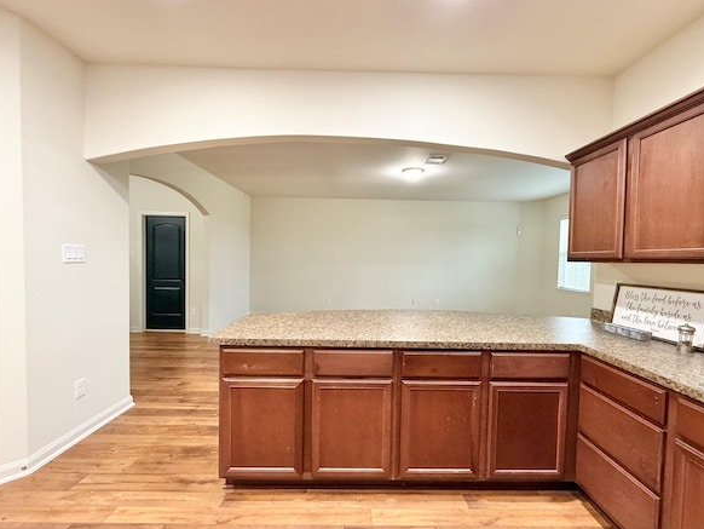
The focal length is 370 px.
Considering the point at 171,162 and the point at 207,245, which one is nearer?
the point at 171,162

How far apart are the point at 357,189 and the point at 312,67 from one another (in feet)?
13.4

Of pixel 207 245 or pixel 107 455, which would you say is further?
pixel 207 245

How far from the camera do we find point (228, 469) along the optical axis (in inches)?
80.4

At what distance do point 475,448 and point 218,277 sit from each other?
508 cm

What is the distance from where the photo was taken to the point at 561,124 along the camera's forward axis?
103 inches

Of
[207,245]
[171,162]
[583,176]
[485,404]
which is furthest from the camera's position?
[207,245]

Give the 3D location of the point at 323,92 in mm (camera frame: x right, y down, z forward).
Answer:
(-195, -1203, 2609)

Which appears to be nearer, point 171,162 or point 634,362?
point 634,362

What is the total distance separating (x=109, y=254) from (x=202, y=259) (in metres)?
3.36

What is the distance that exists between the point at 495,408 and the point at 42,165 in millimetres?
3050

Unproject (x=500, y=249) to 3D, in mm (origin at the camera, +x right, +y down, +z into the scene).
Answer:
(3217, -310, 7892)

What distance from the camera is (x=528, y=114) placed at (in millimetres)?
2615

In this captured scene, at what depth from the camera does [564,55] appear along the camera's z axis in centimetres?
233

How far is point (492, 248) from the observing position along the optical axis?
7.89m

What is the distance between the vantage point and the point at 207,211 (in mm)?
5598

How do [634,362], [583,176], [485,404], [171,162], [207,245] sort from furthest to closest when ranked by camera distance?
[207,245] → [171,162] → [583,176] → [485,404] → [634,362]

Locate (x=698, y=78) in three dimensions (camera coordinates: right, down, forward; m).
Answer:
(1.89, -1.01, 1.97)

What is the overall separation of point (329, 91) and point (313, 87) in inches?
4.4

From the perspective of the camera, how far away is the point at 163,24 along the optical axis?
2161mm

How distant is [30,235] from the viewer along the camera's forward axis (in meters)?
2.24

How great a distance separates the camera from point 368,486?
2.13 metres

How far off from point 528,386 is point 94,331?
3.01 meters
